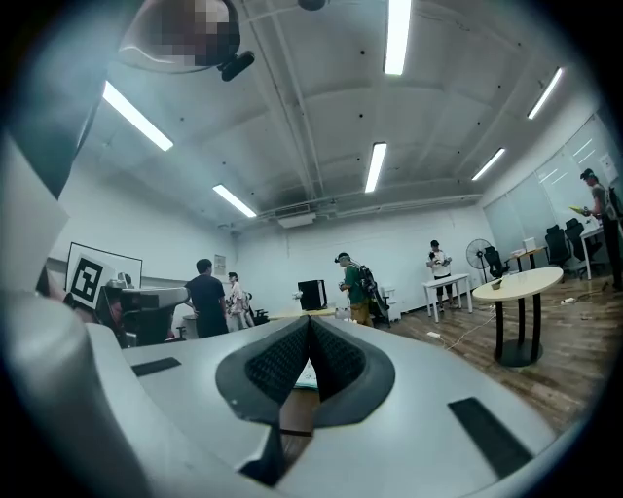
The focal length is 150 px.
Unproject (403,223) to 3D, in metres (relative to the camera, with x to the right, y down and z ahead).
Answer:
(2.565, -0.636, 3.675)

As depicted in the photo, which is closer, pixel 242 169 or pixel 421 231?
pixel 242 169

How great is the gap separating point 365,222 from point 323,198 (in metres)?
1.487

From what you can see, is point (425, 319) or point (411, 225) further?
point (411, 225)

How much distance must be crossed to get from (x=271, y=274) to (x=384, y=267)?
3074 millimetres

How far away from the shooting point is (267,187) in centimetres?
325.3

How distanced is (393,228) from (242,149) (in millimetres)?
3976

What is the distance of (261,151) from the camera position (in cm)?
232.5

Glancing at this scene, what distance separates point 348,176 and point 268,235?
284.0 centimetres

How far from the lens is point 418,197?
12.131ft

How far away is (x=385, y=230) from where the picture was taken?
373.7 cm

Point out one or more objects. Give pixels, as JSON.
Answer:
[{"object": "pouch", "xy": [304, 375]}]

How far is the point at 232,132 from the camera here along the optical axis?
183.1cm

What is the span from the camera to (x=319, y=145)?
2.528 metres

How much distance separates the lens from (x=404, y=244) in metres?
3.538

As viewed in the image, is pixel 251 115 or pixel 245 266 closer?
pixel 251 115

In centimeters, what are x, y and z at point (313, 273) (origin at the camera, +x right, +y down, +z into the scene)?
(7.0, 73.8, 384.3)

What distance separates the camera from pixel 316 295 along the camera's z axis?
2.256 meters
